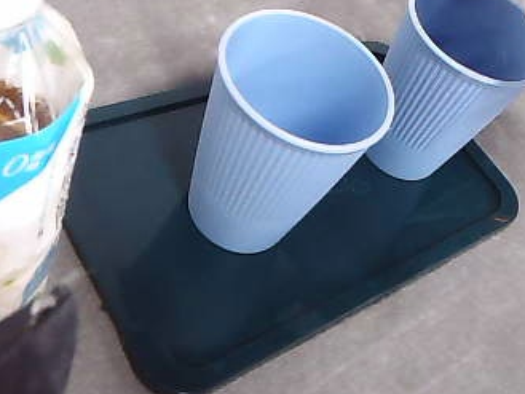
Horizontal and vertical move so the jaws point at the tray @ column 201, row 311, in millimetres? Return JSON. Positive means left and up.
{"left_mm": 56, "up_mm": -134}
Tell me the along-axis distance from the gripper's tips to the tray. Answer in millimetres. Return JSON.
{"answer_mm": 191}
